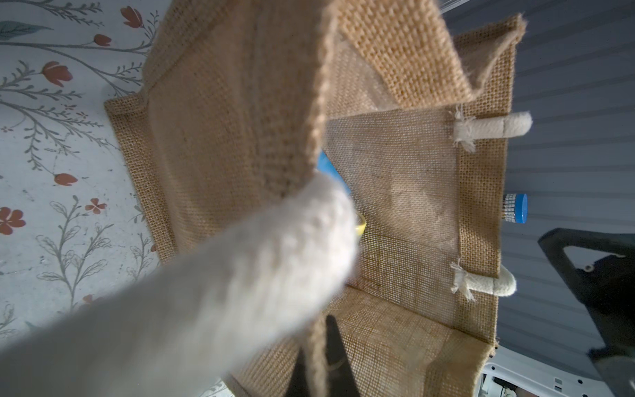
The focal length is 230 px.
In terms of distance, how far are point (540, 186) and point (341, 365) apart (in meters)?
0.665

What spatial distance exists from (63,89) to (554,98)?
723mm

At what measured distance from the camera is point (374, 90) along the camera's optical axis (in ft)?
0.267

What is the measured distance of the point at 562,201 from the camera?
1.606 feet

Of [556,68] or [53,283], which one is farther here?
[556,68]

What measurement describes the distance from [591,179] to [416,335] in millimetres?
513

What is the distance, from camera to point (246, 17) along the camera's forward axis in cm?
6.2

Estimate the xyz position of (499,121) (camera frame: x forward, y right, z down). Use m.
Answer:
(0.144, 0.114, -0.045)

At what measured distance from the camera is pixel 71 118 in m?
0.187

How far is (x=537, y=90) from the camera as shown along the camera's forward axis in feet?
1.528

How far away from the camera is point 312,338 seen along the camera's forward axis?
2.53 inches

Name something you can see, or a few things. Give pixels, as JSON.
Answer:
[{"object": "white rope handle", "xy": [240, 277]}]

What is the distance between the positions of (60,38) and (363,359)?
0.353m

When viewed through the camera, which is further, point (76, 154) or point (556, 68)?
point (556, 68)

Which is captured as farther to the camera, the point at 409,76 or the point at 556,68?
the point at 556,68

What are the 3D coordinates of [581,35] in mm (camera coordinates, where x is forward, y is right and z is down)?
(394, 458, -265)

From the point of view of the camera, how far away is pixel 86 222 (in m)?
0.197

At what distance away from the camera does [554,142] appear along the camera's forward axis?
18.49 inches
